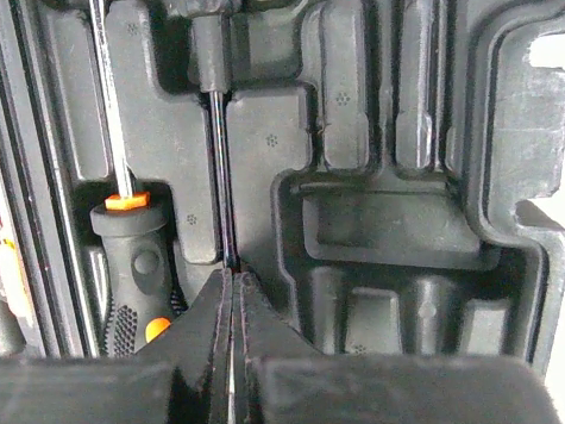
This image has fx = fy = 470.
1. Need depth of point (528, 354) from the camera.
It's about 0.115 m away.
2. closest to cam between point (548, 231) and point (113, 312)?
Pretty sure it's point (548, 231).
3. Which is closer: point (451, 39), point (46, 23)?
Point (451, 39) is the nearer one.
